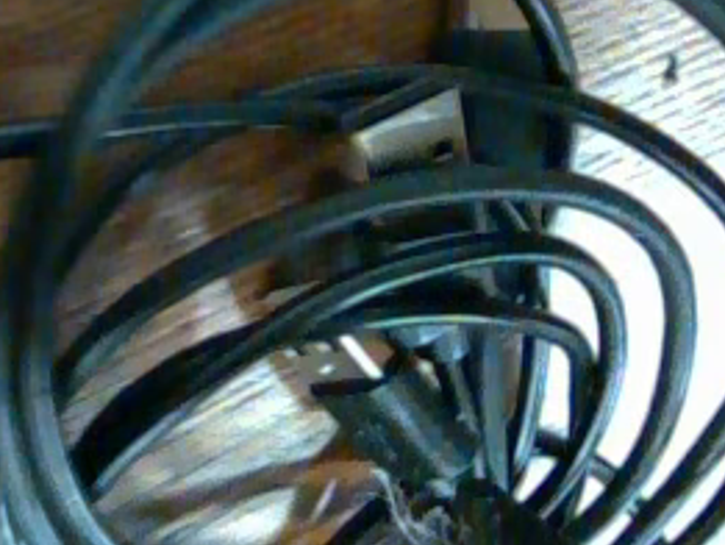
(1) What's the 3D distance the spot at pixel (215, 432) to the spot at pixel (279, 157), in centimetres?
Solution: ~3.6 cm
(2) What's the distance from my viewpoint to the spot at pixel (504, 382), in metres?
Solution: ~0.128 m
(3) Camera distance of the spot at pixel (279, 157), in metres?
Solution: ~0.107 m
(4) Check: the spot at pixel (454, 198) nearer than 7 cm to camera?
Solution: no
